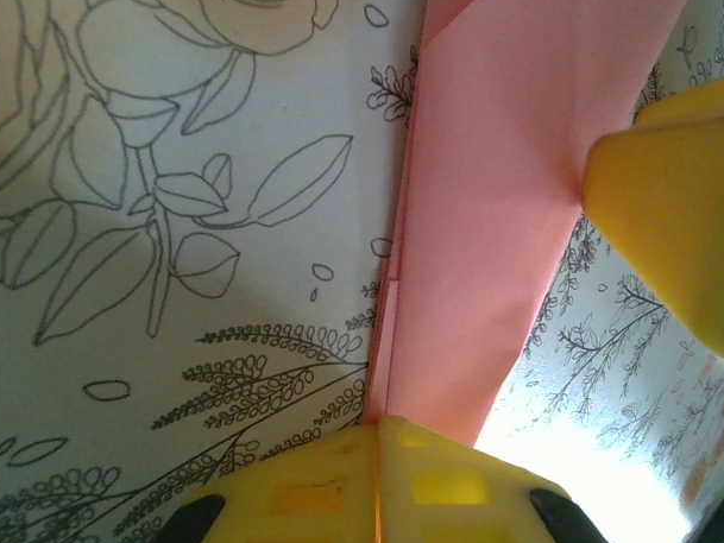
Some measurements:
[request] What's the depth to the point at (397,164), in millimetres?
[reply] 80 millimetres
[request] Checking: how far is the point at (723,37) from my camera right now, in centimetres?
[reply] 14 centimetres
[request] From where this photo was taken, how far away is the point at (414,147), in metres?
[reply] 0.08 metres
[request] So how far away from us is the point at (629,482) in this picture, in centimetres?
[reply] 20 centimetres
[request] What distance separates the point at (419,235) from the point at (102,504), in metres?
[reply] 0.06 metres
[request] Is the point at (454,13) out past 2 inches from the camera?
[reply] yes
